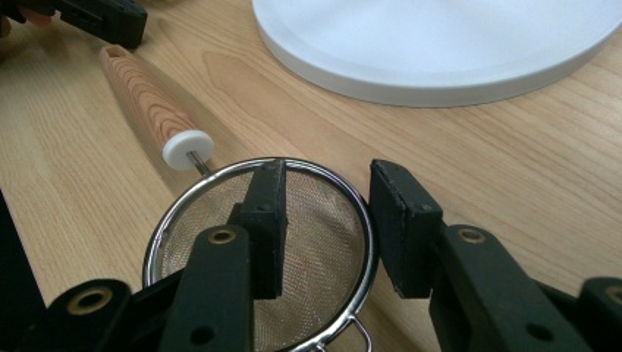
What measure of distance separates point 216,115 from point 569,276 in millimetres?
159

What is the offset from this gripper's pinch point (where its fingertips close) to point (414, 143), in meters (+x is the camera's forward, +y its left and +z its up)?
(0.025, -0.036, 0.021)

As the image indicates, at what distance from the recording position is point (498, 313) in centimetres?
4.9

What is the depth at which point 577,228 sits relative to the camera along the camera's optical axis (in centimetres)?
11.0

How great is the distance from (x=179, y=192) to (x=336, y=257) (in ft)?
0.26

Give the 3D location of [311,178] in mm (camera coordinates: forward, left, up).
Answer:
(98, 0, -1)

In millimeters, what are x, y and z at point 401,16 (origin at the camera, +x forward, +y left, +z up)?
(167, -48, 84)

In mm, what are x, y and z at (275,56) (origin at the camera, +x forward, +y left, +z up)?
(177, 20, 66)

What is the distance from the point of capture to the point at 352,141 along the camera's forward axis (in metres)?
0.14

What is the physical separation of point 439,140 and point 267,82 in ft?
0.30

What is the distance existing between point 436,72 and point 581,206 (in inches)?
2.98

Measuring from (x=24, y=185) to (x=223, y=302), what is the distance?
16.9 cm

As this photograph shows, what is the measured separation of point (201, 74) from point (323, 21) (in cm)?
7.5

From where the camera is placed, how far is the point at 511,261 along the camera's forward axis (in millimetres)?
60

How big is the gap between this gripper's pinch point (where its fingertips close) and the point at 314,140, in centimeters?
4.1

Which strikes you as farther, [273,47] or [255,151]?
[273,47]

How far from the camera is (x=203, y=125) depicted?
16.1 centimetres

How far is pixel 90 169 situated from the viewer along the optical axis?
0.16 m

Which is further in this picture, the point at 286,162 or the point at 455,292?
the point at 286,162

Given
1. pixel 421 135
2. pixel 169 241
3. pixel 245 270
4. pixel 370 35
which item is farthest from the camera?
pixel 370 35

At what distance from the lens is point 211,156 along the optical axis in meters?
0.15

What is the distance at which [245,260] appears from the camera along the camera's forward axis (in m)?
0.06

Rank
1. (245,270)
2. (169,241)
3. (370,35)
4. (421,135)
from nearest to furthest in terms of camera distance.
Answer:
(245,270) < (169,241) < (421,135) < (370,35)

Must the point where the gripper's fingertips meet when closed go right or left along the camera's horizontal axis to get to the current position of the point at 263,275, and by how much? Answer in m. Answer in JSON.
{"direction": "left", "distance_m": 0.020}

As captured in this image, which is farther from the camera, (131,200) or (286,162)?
(131,200)

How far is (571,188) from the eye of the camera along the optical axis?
117mm

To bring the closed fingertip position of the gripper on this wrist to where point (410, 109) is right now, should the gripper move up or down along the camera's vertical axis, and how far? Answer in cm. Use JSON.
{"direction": "up", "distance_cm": 3.7}
